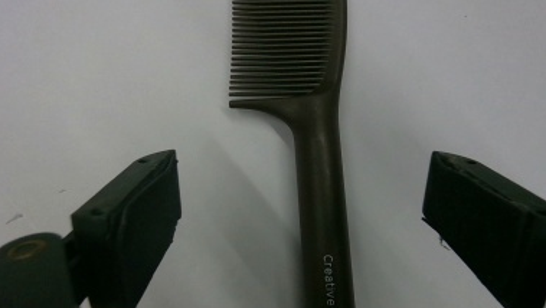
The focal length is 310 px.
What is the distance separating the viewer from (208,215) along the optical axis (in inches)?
5.08

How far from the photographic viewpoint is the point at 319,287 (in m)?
0.12

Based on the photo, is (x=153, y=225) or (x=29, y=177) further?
(x=29, y=177)

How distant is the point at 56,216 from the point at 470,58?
19.7 centimetres

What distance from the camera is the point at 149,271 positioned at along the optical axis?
7.2cm

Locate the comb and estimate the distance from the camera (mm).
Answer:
[317,141], 122 mm

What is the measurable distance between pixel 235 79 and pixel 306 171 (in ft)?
0.16

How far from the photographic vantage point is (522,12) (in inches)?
6.16

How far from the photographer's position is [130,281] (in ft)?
0.21

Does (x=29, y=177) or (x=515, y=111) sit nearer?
(x=29, y=177)

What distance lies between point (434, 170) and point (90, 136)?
0.417 feet

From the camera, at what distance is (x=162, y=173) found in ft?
0.26

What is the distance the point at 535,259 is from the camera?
0.06 m

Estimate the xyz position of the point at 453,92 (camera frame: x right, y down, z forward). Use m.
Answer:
(0.086, -0.029, 0.147)

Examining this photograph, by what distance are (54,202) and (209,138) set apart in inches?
2.56

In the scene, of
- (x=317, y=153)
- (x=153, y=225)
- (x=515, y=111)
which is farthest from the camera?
(x=515, y=111)

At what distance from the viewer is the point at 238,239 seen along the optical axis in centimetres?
12.9

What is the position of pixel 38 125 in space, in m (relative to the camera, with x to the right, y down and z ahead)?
(-0.094, -0.011, 0.126)
